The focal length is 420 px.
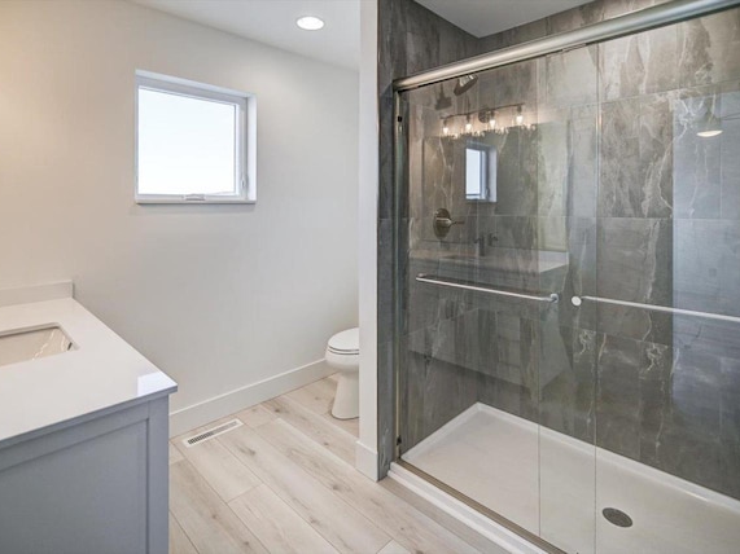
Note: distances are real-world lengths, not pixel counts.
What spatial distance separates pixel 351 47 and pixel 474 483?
8.34ft

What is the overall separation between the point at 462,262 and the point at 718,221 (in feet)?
3.41

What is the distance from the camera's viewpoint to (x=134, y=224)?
6.98ft

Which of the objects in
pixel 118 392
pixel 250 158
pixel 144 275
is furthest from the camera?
pixel 250 158

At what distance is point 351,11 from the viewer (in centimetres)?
216

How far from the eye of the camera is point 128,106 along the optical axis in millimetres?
2060

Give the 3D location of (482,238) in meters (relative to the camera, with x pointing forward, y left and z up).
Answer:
(2.28, -0.60, 0.20)

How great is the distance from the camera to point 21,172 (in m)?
1.77

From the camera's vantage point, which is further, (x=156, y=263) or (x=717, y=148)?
(x=156, y=263)

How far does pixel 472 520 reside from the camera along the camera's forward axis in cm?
170

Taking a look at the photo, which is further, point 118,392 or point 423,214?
point 423,214

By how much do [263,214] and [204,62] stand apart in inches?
35.4

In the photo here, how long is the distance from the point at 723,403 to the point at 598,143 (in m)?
1.21

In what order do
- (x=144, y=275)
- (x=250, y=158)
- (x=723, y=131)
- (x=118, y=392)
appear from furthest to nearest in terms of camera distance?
(x=250, y=158), (x=144, y=275), (x=723, y=131), (x=118, y=392)

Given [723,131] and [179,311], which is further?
[179,311]

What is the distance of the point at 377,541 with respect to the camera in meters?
1.64

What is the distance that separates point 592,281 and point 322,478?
156cm

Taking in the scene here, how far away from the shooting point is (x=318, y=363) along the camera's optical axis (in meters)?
3.10

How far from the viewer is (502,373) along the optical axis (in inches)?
92.8

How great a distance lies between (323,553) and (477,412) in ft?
4.03

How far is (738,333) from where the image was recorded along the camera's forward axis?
171cm

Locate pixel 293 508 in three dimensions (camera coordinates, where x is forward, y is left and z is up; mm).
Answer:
(1807, 329, -992)

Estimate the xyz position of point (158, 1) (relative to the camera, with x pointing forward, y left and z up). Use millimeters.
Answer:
(2028, 1031, 1343)
